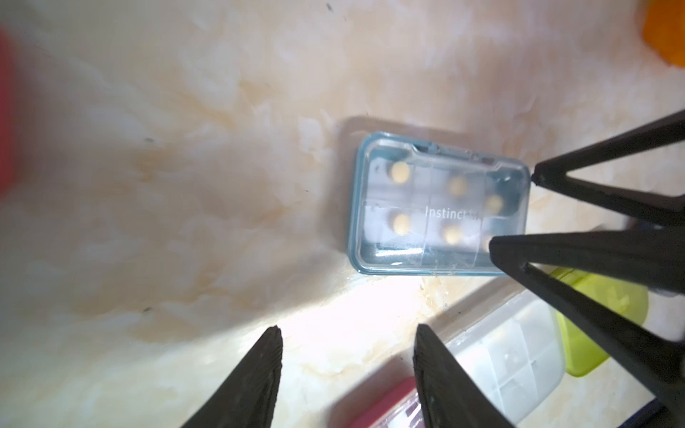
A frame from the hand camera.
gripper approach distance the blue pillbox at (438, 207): 0.066 metres.
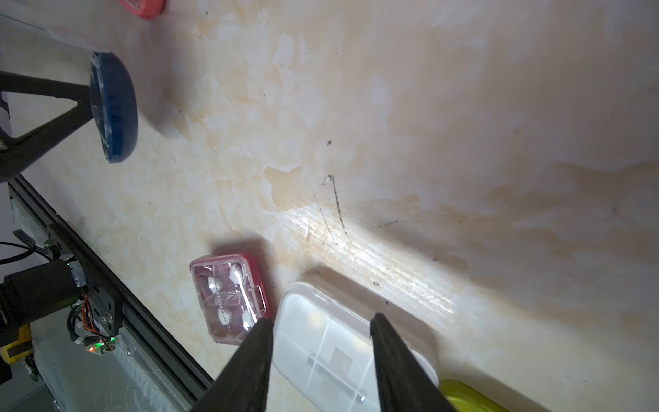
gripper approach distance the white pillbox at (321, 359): 0.024 metres.
